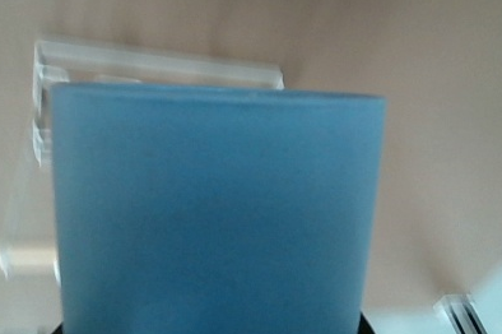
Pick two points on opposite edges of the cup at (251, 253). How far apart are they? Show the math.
Actual size ≈ 6.7 cm
Edge pixels: (59, 253), (367, 253)
Apparent size = 367 - 59 = 308 px
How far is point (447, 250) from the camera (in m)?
0.758
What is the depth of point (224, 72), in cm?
46.5
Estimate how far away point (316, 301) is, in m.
0.102
